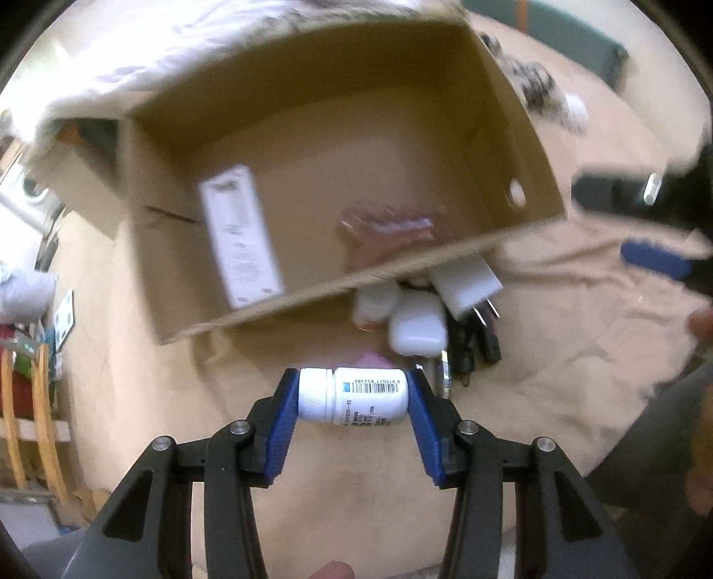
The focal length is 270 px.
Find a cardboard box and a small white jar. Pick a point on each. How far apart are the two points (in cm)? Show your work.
Cardboard box: pixel (530, 147), depth: about 14.5 cm
Small white jar: pixel (374, 303), depth: about 19.8 cm
Offset across the image: about 16.3 cm
Depth offset = 19.8 - 14.5 = 5.3 cm
Total distance = sqrt(offset across the image^2 + depth offset^2) = sqrt(16.3^2 + 5.3^2) = 17.1 cm
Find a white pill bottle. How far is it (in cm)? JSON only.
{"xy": [356, 396], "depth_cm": 10.7}
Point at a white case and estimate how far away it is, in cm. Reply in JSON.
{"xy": [416, 329], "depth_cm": 19.8}
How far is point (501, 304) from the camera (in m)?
0.21
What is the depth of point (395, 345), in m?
0.20
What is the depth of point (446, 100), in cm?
21.6
